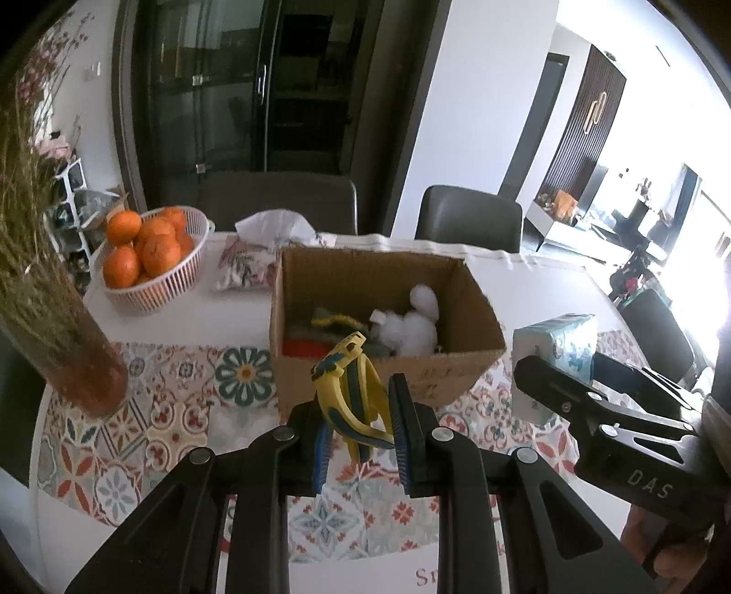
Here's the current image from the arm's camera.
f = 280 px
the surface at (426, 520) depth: 0.263 meters
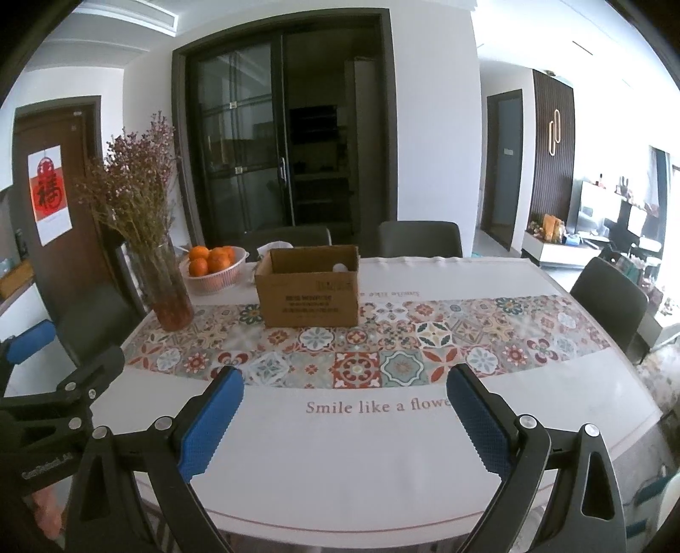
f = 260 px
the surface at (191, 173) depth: 1.597 meters
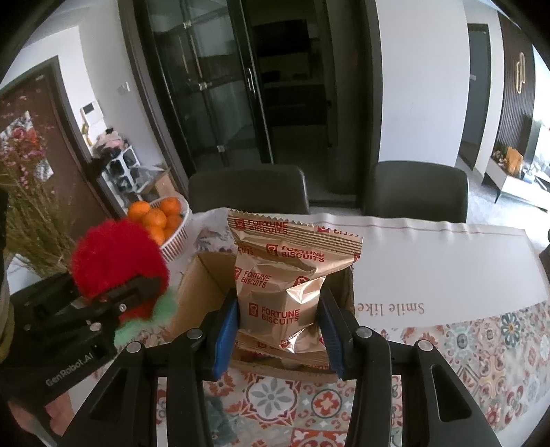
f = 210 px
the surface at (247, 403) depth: 0.258 meters
